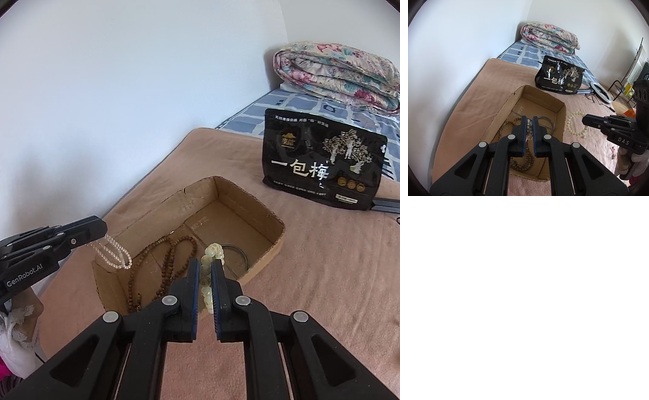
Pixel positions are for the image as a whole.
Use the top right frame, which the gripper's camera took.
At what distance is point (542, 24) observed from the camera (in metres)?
0.814

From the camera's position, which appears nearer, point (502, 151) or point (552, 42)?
point (502, 151)

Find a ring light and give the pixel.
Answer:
(600, 93)

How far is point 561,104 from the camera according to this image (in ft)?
1.030

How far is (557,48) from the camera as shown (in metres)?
0.995

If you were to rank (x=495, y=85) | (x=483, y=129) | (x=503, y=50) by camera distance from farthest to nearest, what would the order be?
1. (x=503, y=50)
2. (x=495, y=85)
3. (x=483, y=129)

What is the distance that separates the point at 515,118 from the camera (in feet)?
0.944

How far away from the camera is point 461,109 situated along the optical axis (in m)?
0.249

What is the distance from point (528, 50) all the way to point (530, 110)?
0.707 metres

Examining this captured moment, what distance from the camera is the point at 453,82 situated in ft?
0.796

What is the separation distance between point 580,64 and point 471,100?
1.277 metres

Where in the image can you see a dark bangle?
[550, 122]

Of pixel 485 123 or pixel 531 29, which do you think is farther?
pixel 531 29

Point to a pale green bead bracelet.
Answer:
(571,125)

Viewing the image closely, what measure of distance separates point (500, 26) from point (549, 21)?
3.598 feet

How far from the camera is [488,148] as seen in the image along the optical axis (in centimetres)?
6.6

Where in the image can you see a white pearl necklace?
[528, 128]

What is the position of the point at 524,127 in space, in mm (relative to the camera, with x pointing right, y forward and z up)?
(-4, 96, -35)

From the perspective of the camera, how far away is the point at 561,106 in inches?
12.45

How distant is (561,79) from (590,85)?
40.0cm

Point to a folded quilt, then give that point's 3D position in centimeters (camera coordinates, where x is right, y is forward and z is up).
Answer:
(549, 39), at (24.3, 92.7, 64.7)

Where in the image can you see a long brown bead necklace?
[504, 128]

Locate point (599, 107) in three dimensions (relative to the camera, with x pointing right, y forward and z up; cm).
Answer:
(46.0, 46.8, -7.9)
